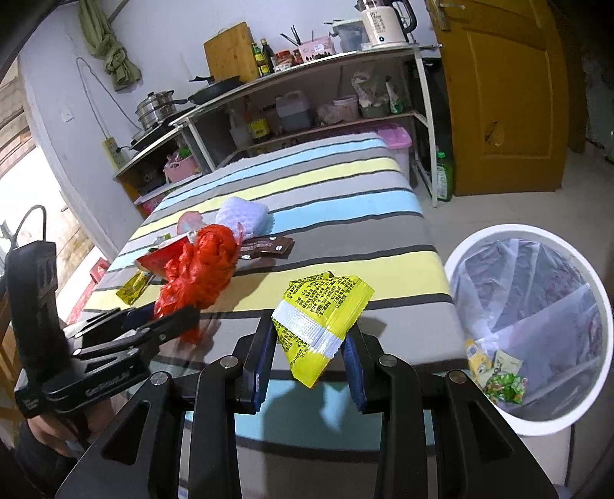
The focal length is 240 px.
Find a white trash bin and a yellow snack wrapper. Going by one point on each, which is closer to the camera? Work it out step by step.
White trash bin: pixel (487, 242), depth ~ 21.8 cm
Yellow snack wrapper: pixel (319, 311), depth ~ 9.9 cm
Depths: 9.9 < 21.8
Closer: yellow snack wrapper
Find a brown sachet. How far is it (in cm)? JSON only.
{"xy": [269, 246], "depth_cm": 23.3}
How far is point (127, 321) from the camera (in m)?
0.16
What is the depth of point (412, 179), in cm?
117.3
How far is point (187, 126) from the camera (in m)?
0.87
